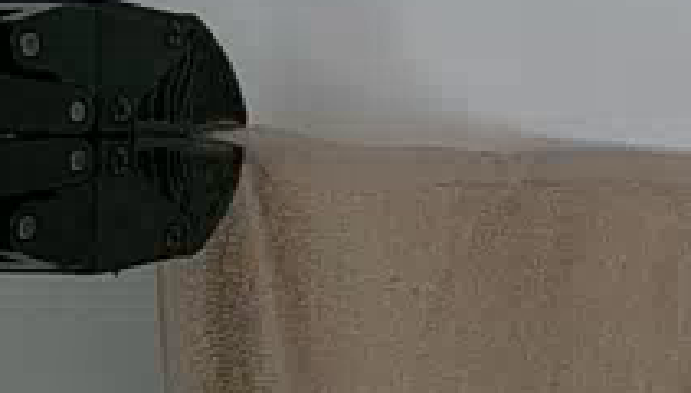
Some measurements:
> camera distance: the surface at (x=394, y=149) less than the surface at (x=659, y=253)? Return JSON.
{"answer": true}
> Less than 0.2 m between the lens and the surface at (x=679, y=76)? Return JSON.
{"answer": false}
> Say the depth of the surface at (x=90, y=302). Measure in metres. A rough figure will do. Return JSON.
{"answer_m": 0.30}
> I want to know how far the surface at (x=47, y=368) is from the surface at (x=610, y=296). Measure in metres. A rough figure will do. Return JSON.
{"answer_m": 0.25}
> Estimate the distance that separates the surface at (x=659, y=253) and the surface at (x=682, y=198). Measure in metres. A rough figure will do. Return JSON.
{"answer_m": 0.03}
